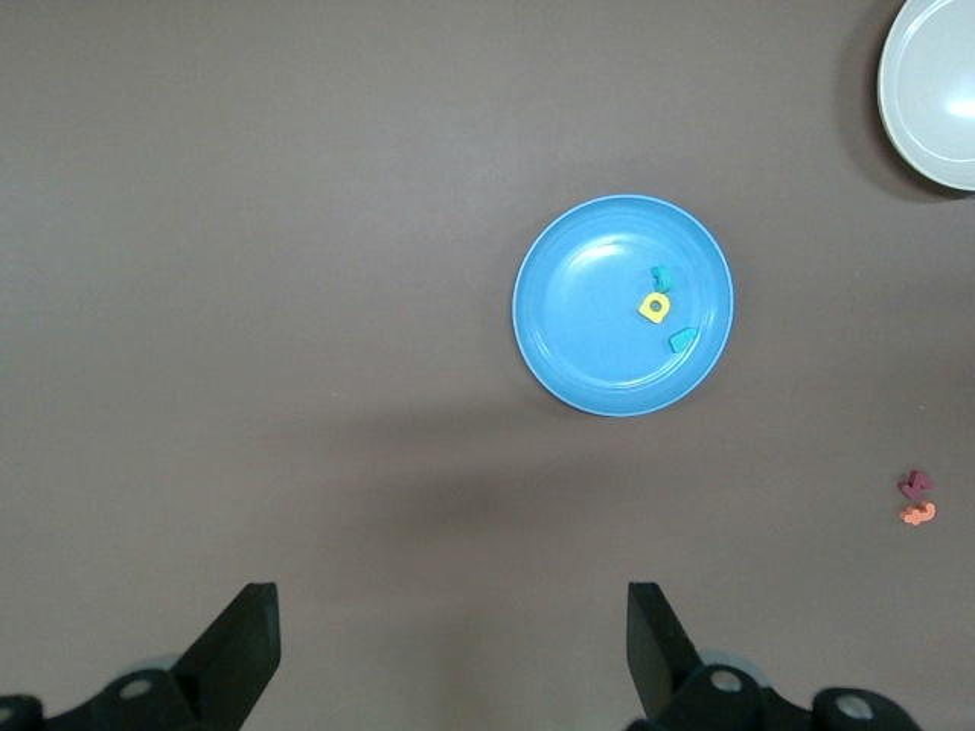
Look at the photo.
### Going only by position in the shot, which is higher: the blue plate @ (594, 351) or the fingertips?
the blue plate @ (594, 351)

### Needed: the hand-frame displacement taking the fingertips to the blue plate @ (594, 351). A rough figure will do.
105mm to the right; 48mm up; 389mm forward

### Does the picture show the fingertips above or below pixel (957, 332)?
below

